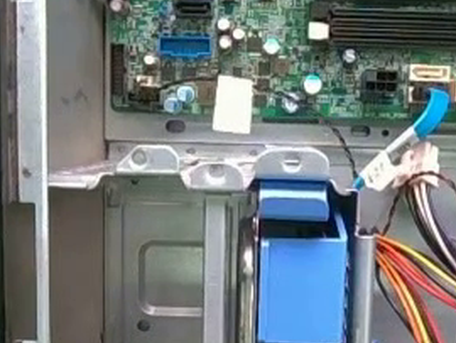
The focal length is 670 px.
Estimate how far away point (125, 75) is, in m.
0.30
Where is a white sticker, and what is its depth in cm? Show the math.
Position in the image: (233, 110)
Opposite edges: (231, 133), (236, 77)
Apparent span = √((236 − 231)² + (133 − 77)²) = 56 px
Actual span ≈ 2.2 cm
Depth = focal length × actual span / apparent span = 670 × 2.2 / 56 = 26.3 cm
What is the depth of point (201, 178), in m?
0.16
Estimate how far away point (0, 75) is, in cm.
14.4
